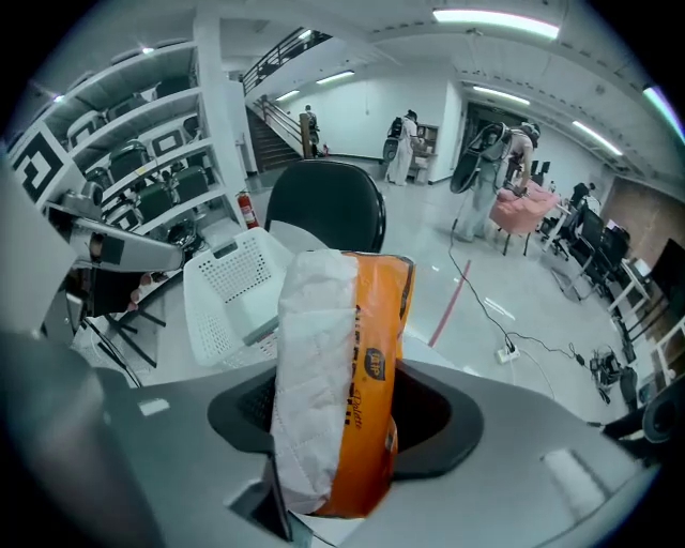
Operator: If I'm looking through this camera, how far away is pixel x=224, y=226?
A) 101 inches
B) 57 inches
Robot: B
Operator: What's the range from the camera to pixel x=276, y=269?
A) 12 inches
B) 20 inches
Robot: B
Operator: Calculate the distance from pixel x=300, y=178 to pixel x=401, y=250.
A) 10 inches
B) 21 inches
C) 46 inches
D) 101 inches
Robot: C
